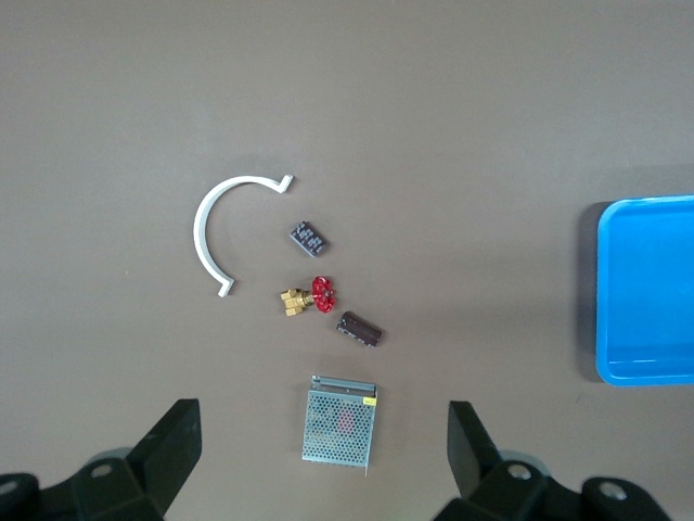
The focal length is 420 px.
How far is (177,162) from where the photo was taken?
603mm

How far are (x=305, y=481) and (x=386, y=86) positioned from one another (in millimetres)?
607

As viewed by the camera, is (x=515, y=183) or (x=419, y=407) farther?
(x=419, y=407)

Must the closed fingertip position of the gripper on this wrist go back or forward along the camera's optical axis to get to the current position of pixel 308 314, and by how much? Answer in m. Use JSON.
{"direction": "forward", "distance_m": 0.462}

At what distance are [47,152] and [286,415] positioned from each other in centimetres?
52.7

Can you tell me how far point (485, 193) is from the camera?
59.3cm

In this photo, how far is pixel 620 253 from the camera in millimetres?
593

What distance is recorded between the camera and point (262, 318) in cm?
63.0

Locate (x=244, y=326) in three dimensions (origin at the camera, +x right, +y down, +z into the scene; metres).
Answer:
(-0.159, 0.092, 0.633)

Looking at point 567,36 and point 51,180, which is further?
point 51,180

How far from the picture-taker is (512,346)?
620 mm

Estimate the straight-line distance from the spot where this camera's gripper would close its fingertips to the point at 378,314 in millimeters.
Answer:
461

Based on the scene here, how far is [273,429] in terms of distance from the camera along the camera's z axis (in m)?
0.653

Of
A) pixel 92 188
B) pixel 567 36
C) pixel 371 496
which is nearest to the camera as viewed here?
pixel 567 36

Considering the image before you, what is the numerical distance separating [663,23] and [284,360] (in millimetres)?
699

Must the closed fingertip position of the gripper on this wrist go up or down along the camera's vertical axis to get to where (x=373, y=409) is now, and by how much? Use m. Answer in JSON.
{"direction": "down", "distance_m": 0.146}

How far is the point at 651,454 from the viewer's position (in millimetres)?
633

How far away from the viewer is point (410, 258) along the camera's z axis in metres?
0.609

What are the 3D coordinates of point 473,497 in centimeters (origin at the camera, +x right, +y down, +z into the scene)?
(2.7, 5.1, 9.2)

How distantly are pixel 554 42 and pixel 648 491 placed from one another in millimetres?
677

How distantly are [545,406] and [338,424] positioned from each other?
313 mm

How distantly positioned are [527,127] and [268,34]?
381mm

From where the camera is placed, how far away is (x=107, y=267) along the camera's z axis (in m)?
0.628

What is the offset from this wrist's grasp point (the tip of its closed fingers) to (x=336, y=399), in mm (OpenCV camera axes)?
(-9, 131, 439)

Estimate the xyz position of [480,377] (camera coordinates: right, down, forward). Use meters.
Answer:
(0.196, 0.168, 0.628)

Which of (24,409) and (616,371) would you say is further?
(24,409)

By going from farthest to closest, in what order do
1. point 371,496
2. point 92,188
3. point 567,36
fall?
point 371,496 > point 92,188 > point 567,36
